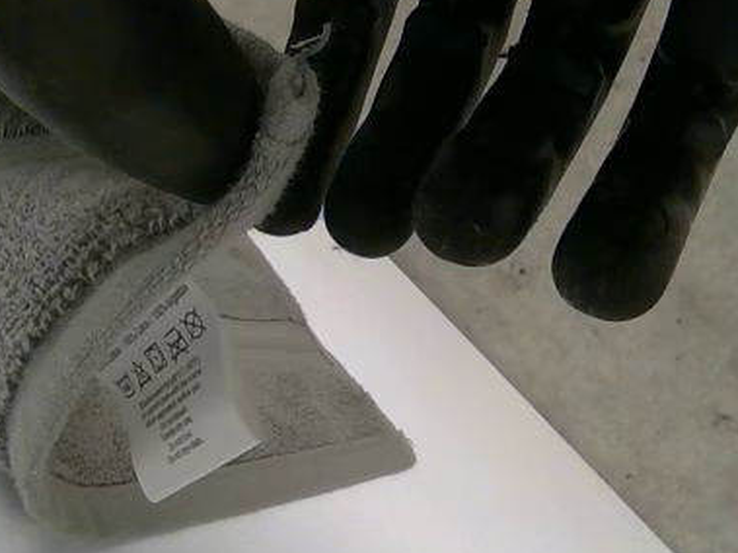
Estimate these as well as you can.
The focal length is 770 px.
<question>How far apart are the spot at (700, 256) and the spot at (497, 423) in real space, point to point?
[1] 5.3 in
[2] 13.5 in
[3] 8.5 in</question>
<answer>[3]</answer>
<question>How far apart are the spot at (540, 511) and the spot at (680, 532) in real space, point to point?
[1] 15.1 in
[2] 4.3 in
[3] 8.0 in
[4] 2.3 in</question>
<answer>[3]</answer>
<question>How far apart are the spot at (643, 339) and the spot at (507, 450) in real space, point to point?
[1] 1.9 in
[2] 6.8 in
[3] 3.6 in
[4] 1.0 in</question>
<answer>[2]</answer>
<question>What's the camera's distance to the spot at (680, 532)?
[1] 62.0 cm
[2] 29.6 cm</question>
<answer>[1]</answer>
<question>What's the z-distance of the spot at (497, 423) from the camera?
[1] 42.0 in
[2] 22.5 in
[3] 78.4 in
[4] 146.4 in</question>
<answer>[2]</answer>
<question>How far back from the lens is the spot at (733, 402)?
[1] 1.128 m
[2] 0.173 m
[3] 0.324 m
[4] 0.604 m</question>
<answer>[4]</answer>
